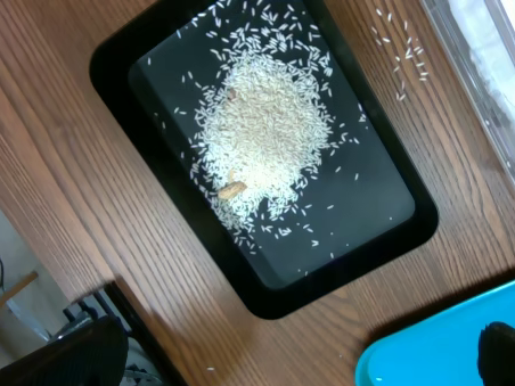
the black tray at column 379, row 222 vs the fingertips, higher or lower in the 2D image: higher
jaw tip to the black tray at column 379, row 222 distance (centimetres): 26.2
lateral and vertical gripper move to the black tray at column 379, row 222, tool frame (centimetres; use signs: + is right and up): 7.0, -9.4
